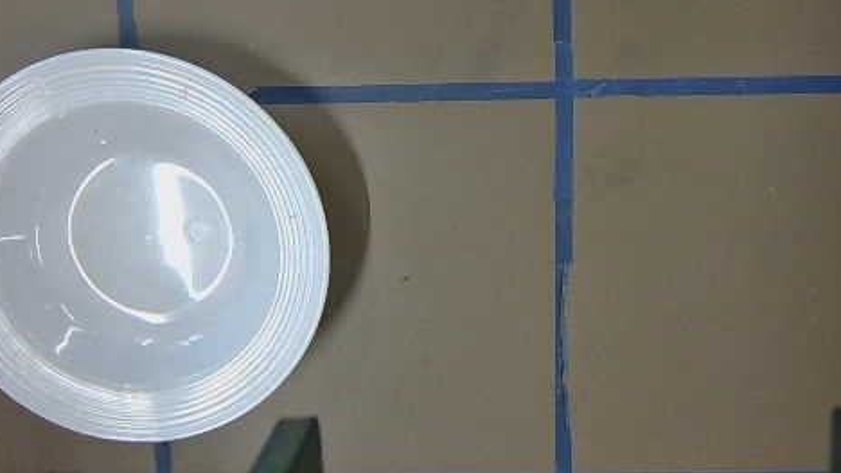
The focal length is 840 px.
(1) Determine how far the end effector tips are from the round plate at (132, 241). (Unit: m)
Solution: roughly 0.400 meters
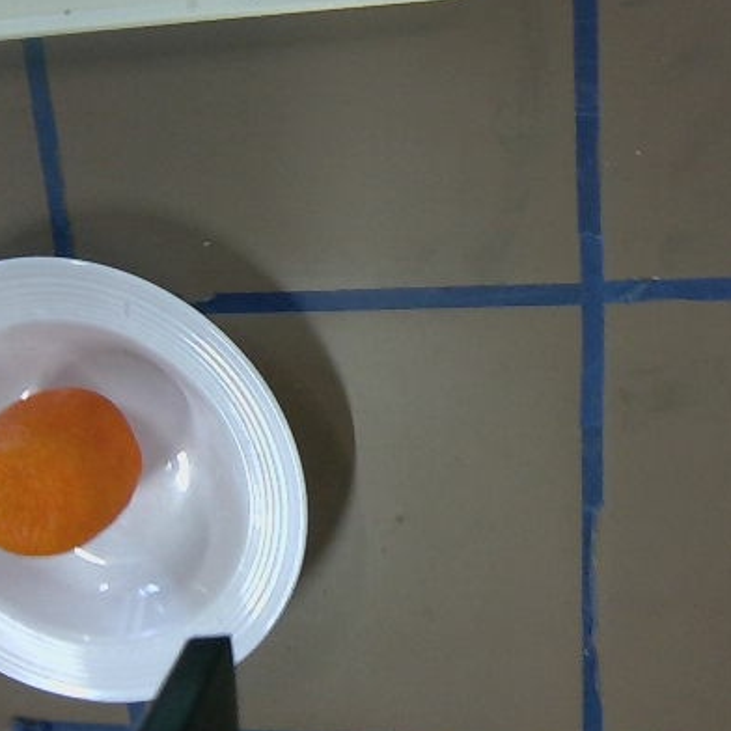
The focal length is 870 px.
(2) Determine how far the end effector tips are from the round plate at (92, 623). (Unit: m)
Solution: roughly 0.347 meters
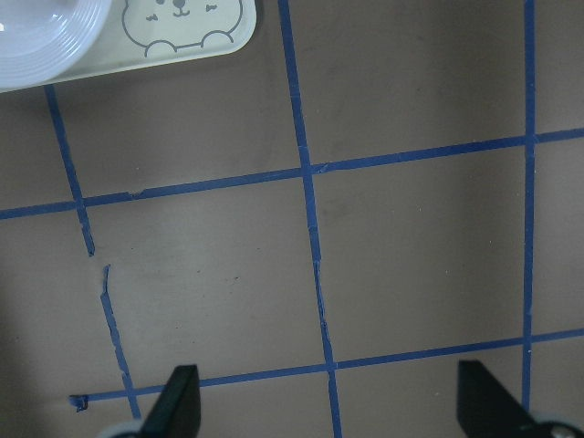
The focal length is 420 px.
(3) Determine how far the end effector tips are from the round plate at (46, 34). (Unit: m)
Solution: roughly 0.426 meters
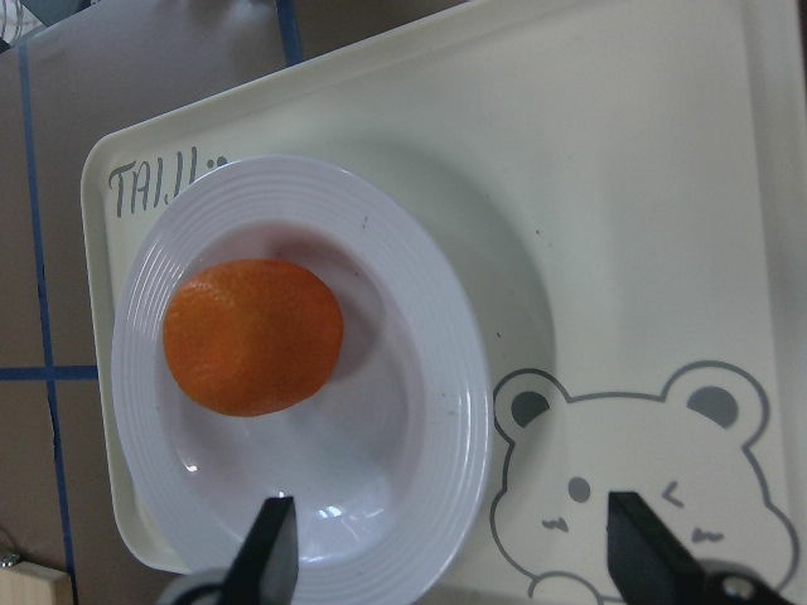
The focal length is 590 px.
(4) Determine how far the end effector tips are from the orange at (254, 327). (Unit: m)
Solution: roughly 0.120 meters
